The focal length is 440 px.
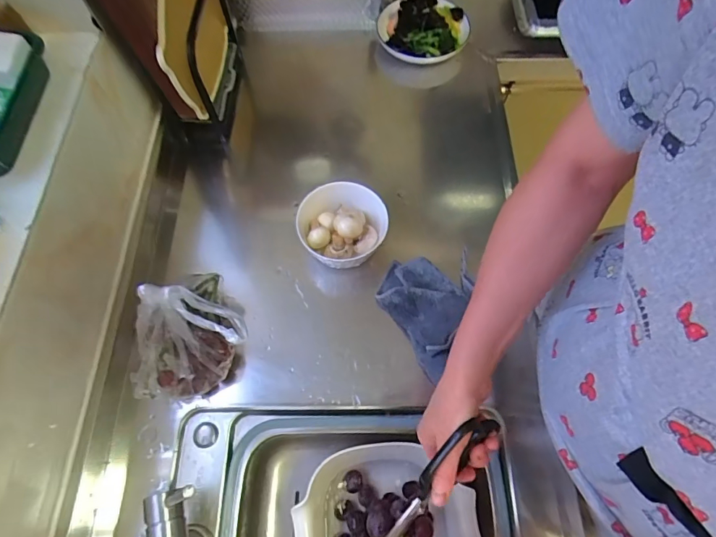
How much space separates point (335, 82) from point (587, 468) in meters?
0.905

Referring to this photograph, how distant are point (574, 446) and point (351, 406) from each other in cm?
26.4

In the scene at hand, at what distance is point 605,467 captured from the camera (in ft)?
1.279

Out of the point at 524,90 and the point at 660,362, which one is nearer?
the point at 660,362

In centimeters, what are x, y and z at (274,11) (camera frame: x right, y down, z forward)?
(-16.4, -50.4, 85.9)

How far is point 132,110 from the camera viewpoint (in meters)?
0.636

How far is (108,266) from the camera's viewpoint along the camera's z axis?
22.84 inches

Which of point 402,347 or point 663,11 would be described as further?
point 402,347

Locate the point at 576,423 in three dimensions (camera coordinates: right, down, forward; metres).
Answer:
(0.205, 0.146, 0.411)

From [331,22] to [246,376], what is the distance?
2.364 feet

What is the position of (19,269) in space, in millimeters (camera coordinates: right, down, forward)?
(-337, 1, 435)

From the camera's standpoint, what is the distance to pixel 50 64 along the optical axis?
1.710 feet

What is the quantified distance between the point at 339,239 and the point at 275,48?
525 mm

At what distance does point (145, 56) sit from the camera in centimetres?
57.7

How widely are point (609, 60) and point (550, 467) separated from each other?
511mm

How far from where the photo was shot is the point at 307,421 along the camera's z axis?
22.69 inches

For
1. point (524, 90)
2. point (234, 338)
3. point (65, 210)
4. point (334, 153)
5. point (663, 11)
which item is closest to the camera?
point (663, 11)

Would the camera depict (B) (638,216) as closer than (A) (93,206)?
Yes

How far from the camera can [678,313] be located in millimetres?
244

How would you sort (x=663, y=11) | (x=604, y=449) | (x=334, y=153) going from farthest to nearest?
(x=334, y=153)
(x=604, y=449)
(x=663, y=11)

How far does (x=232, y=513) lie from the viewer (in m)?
0.536

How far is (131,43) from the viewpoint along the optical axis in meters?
0.560

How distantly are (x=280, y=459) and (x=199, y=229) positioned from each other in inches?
20.25
